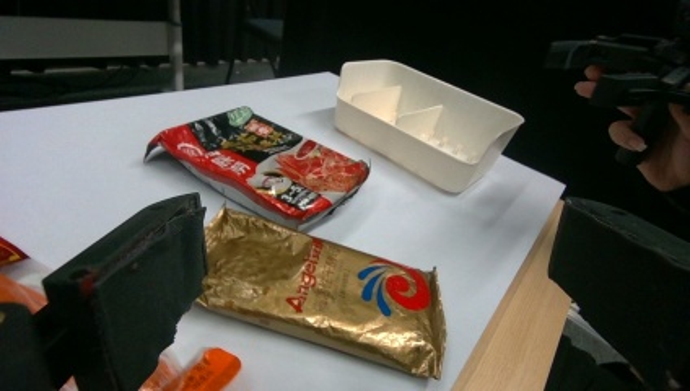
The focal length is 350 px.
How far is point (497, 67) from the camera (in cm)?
100.3
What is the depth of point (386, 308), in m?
0.249
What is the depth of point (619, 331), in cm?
7.1
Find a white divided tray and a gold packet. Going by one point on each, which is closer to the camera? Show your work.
White divided tray: pixel (427, 124), depth ≈ 52.6 cm
Gold packet: pixel (300, 285), depth ≈ 24.4 cm
Depths: 24.4 < 52.6
Closer to the camera: gold packet
